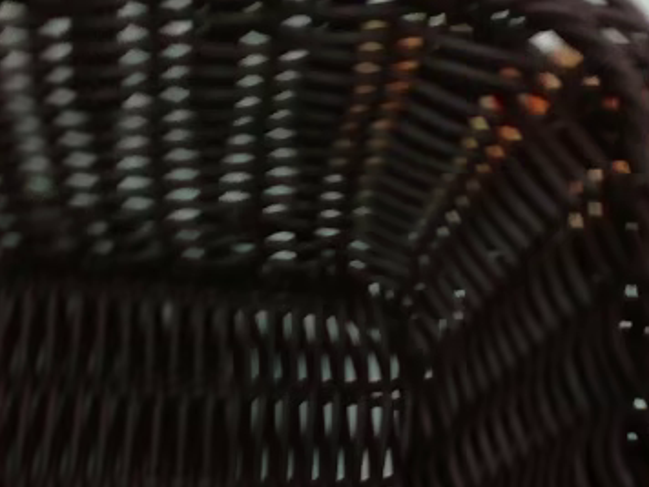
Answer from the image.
depth from camera for the surface at (206, 270) Answer: 0.334 metres, roughly.
What is the true 3D distance from the surface at (164, 285) to the surface at (206, 270)? Answer: Straight line: 0.013 metres.
Camera distance of the surface at (381, 414)? Answer: Roughly 0.333 metres.
So how far away from us is the surface at (385, 274) in this picture? Answer: It's roughly 0.341 metres from the lens.
what's the real distance the surface at (343, 482) to the surface at (381, 414) Answer: About 0.024 metres, straight-line.
